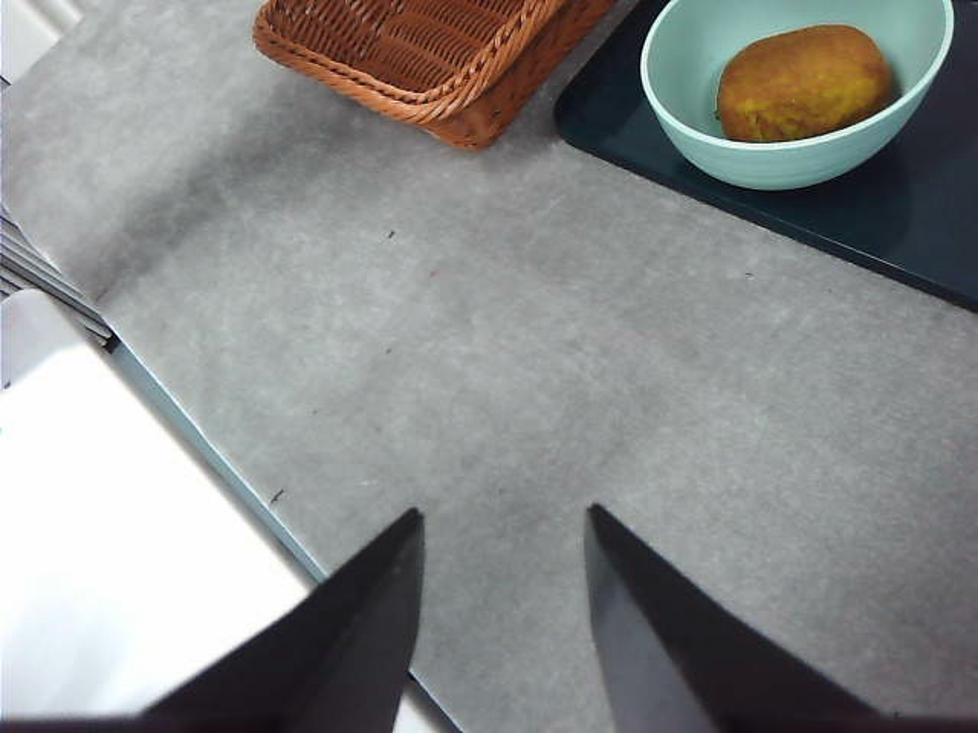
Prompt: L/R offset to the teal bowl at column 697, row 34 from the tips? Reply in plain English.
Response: I need to move sideways to line up with the teal bowl at column 697, row 34, and the move is 9.3 cm to the right.

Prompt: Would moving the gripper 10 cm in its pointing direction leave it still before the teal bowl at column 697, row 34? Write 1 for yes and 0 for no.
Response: 1

